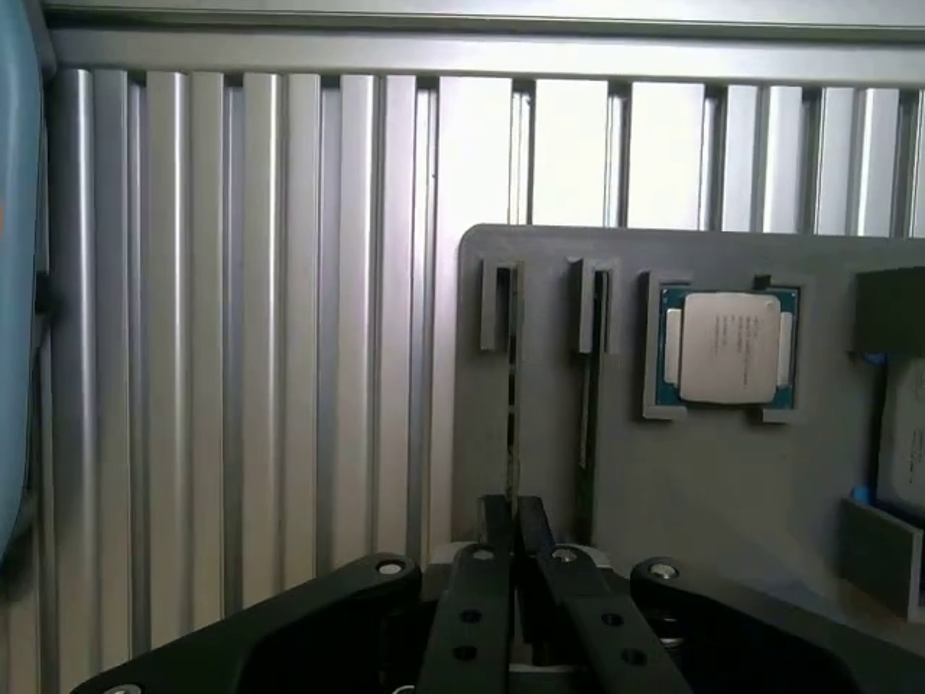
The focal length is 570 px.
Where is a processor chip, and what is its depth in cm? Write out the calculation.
Location: (730, 331)
Edges: (729, 292), (729, 404)
Size in the image = 404 - 292 = 112 px
True size ≈ 4.2 cm
Depth = focal length · true size / size in the image = 570 · 4.2 / 112 = 21.4 cm
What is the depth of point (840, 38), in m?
0.236
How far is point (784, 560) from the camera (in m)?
0.233
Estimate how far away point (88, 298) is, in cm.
23.6
